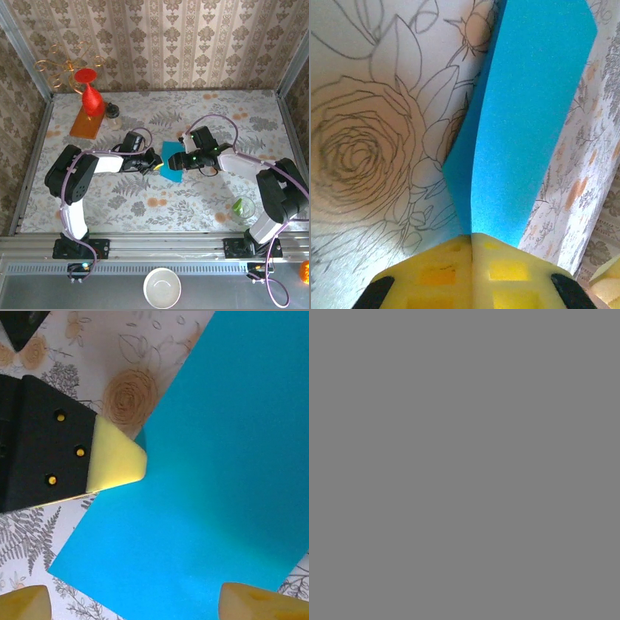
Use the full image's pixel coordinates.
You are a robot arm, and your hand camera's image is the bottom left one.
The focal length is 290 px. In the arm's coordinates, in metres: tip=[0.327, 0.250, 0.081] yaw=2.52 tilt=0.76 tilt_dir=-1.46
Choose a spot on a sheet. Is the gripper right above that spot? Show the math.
Sheet: at (232, 473)
Where the gripper would land: (197, 569)
Error right in the picture ≈ 0.018 m
Error up in the picture ≈ 0.046 m
Picture right, in the arm's axes = (cos(yaw), sin(yaw)) = (cos(2.52), sin(2.52)) = (-0.813, 0.582)
Picture up, in the arm's axes = (-sin(yaw), cos(yaw)) = (-0.582, -0.813)
Move = error right × picture right + error up × picture up = 0.018 × (-0.813, 0.582) + 0.046 × (-0.582, -0.813) = (-0.041, -0.027) m
Target = tip + move = (0.327, 0.250) + (-0.041, -0.027) = (0.286, 0.223) m
Length of the move = √((-0.041)² + (-0.027)²) = 0.049 m
Lined up (within 0.02 m)? 0.049 ≥ 0.02, so no
